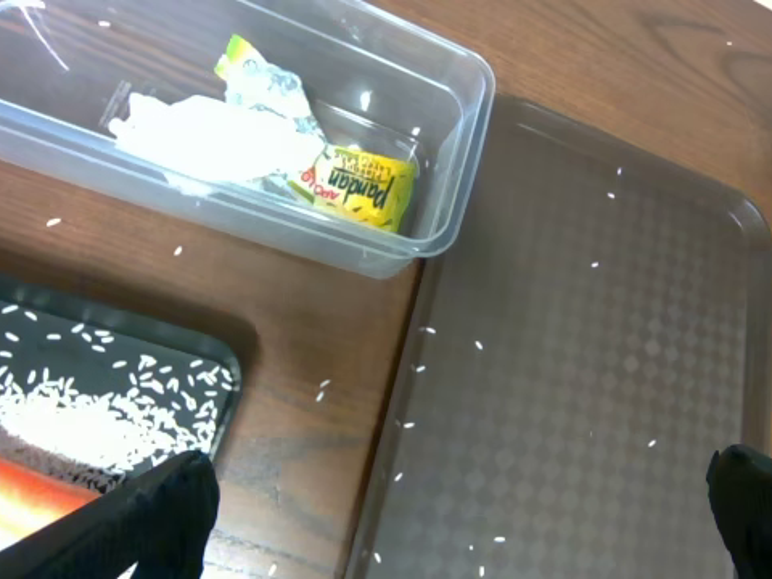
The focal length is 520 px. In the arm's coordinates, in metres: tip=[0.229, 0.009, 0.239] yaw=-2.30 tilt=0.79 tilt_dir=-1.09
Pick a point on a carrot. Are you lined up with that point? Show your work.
Carrot: pixel (5, 492)
Where the gripper would land if lowered vertically: (329, 445)
Error right in the picture ≈ -0.151 m
Error up in the picture ≈ -0.021 m
Picture right, in the arm's axes = (cos(yaw), sin(yaw)) = (cos(-2.30), sin(-2.30)) = (-0.666, -0.746)
Picture up, in the arm's axes = (-sin(yaw), cos(yaw)) = (0.746, -0.666)
Move = error right * picture right + error up * picture up = -0.151 * (-0.666, -0.746) + (-0.021) * (0.746, -0.666) = (0.085, 0.127) m
New position = tip + move = (0.229, 0.009) + (0.085, 0.127) = (0.314, 0.136) m
Length of the move = sqrt(0.085^2 + 0.127^2) = 0.153 m
Lined up (within 0.02 m)? 0.153 >= 0.02, so no
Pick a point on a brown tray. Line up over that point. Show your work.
Brown tray: pixel (584, 378)
Where the gripper would land if lowered vertically: (329, 445)
Error right in the picture ≈ 0.179 m
Error up in the picture ≈ 0.047 m
Picture right, in the arm's axes = (cos(yaw), sin(yaw)) = (cos(-2.30), sin(-2.30)) = (-0.666, -0.746)
Picture up, in the arm's axes = (-sin(yaw), cos(yaw)) = (0.746, -0.666)
Move = error right * picture right + error up * picture up = 0.179 * (-0.666, -0.746) + 0.047 * (0.746, -0.666) = (-0.084, -0.165) m
New position = tip + move = (0.229, 0.009) + (-0.084, -0.165) = (0.145, -0.156) m
Length of the move = sqrt((-0.084)^2 + (-0.165)^2) = 0.185 m
Lined up before moving (within 0.02 m)? 0.185 >= 0.02, so no
